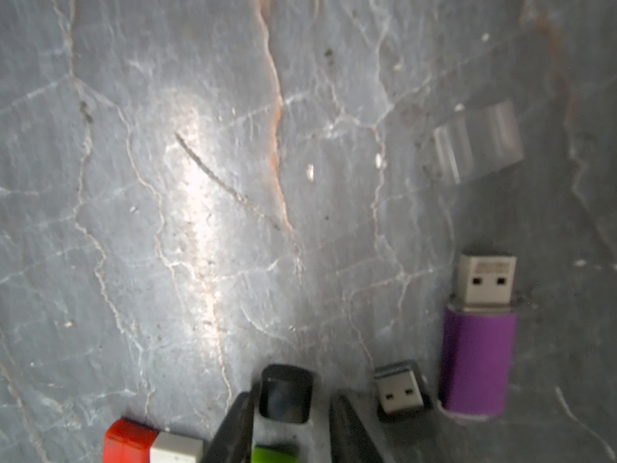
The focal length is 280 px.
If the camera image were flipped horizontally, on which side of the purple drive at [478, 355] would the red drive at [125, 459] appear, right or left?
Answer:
Right
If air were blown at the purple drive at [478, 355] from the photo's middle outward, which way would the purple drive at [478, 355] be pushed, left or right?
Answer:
Right
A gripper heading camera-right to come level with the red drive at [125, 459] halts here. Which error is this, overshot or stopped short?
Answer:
Overshot
